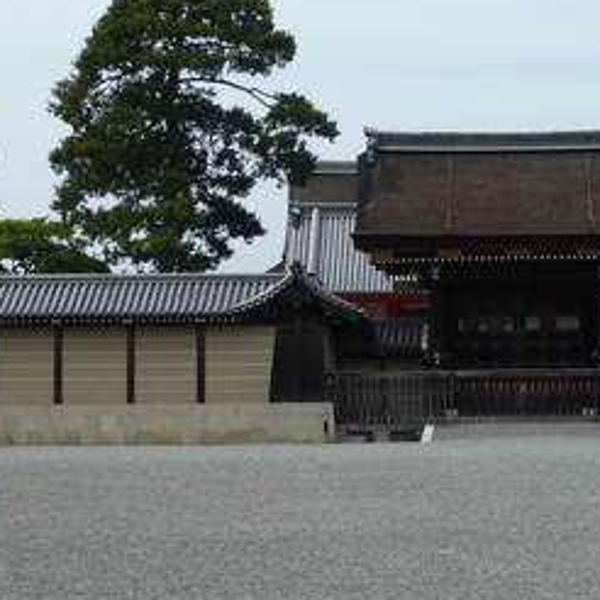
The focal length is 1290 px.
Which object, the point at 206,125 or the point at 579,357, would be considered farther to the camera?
the point at 206,125

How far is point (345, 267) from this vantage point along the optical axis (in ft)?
127

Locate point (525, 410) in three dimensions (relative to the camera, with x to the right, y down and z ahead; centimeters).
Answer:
(483, 238, 2725)

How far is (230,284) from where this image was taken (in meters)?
27.0

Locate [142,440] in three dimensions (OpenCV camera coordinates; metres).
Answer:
(-2.98, 2.70, 25.24)

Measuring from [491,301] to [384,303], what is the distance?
5.99 meters

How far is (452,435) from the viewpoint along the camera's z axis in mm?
24406

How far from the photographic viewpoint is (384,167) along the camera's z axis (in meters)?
33.1

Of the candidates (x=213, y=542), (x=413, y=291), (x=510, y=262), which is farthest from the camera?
(x=413, y=291)

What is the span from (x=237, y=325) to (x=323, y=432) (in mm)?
2758

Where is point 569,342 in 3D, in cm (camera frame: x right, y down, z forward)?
(646, 102, 3043)

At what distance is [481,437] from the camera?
76.2 feet

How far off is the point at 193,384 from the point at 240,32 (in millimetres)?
13538

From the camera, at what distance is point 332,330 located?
29.4 m

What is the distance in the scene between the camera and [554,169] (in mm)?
32568

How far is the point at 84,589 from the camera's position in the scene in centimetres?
834

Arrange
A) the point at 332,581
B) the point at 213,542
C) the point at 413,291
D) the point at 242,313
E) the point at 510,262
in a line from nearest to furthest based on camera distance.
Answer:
the point at 332,581 < the point at 213,542 < the point at 242,313 < the point at 510,262 < the point at 413,291

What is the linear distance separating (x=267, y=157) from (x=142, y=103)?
3687mm

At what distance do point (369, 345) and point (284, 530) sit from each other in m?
19.8

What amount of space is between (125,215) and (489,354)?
33.5 ft

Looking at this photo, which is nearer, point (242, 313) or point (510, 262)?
point (242, 313)

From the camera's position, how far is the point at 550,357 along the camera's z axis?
99.6ft

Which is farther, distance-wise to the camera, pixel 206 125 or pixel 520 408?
pixel 206 125
